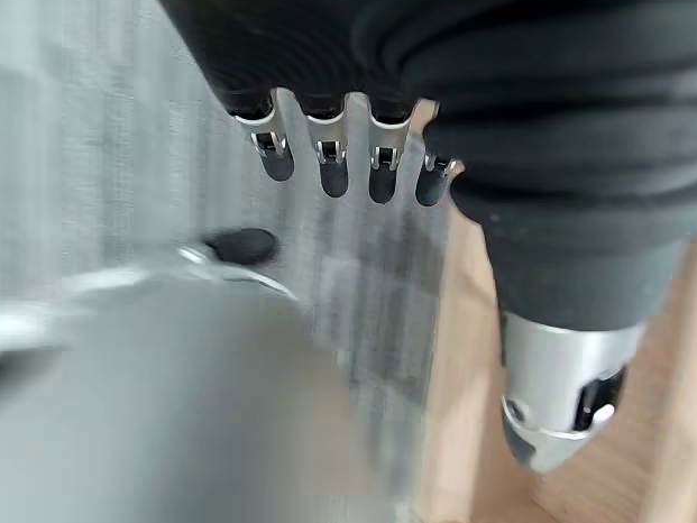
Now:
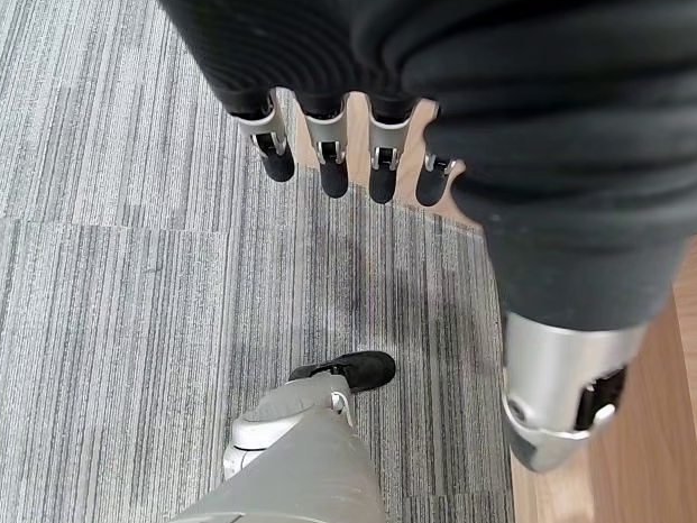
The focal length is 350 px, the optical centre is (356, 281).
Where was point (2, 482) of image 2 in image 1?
out of view
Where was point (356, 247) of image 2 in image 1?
hidden
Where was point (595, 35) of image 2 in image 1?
on the gripper
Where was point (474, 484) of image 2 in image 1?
[402, 370]
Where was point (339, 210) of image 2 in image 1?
hidden
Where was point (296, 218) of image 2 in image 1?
hidden
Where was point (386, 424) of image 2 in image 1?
[339, 326]
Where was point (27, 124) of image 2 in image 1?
out of view
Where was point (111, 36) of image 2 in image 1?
out of view
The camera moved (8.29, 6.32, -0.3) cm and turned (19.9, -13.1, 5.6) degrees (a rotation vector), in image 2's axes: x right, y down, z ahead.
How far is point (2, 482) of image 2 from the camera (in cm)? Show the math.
Match in image 1: out of view, so can't triangulate
Depth ≈ 49.4 cm
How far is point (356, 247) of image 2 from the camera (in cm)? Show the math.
Match in image 1: hidden, so can't triangulate
Depth ≈ 65.3 cm
